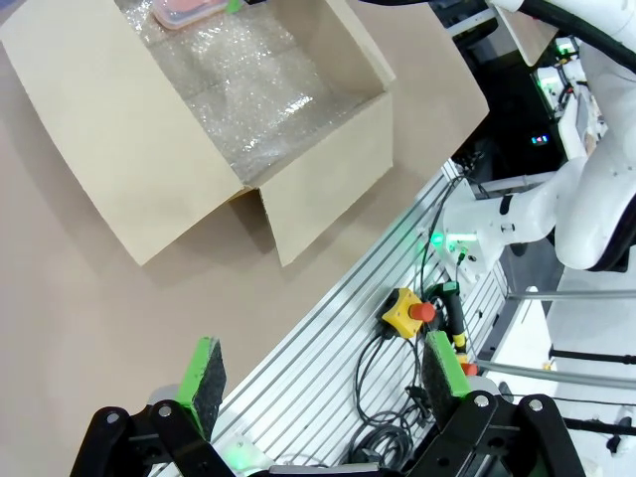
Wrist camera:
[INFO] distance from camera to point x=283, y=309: 457 mm.
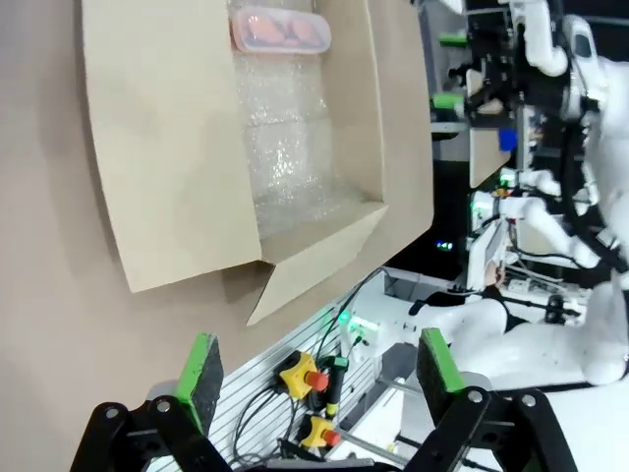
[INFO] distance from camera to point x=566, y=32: 276 mm.
